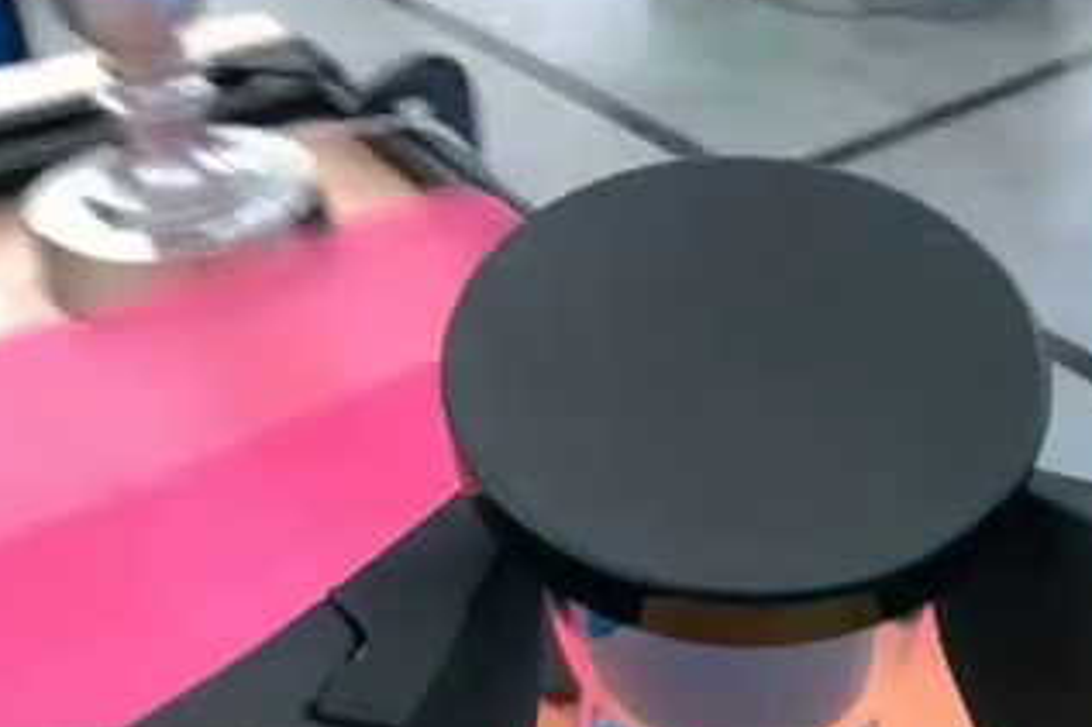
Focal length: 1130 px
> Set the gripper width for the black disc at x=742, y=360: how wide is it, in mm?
~45 millimetres
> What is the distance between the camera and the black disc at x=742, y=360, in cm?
~8.4 centimetres
